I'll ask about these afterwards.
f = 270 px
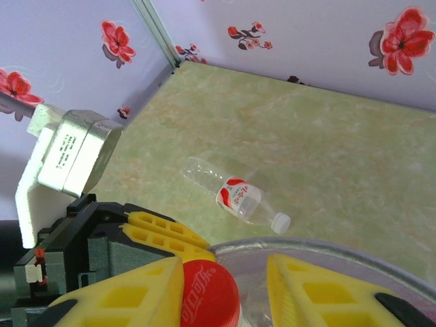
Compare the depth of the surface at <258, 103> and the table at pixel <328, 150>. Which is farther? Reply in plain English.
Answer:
The surface at <258, 103> is deeper.
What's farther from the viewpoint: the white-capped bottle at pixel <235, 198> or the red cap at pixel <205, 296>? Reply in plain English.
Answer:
The farther one is the white-capped bottle.
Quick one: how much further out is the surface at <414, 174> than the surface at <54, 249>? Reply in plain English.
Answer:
Something like 29.7 cm.
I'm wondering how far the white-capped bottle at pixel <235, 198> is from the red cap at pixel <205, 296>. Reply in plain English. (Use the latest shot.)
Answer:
Around 34.6 cm, point to point.
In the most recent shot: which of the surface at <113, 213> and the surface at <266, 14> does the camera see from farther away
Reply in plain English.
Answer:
the surface at <266, 14>
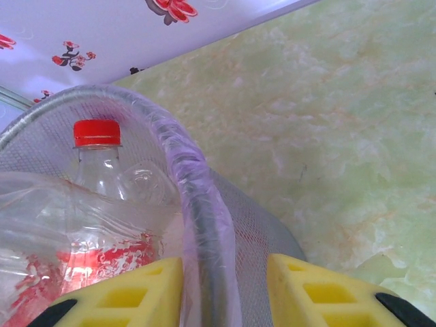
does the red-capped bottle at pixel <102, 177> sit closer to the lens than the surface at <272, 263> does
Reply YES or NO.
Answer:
NO
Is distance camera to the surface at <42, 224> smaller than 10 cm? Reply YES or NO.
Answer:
NO
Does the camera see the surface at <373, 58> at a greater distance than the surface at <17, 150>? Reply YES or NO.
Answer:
YES
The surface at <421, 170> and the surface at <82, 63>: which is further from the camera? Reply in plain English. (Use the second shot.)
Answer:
The surface at <82, 63> is deeper.
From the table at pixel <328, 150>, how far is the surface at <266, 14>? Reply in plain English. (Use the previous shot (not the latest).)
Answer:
Around 29.8 cm, point to point.
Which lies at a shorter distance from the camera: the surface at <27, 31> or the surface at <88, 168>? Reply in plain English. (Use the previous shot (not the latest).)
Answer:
The surface at <88, 168>, it seems.
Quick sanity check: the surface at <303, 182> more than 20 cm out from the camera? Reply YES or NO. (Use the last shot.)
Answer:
YES
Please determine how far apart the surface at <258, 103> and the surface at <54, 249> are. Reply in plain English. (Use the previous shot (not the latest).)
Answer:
About 54.6 cm apart.
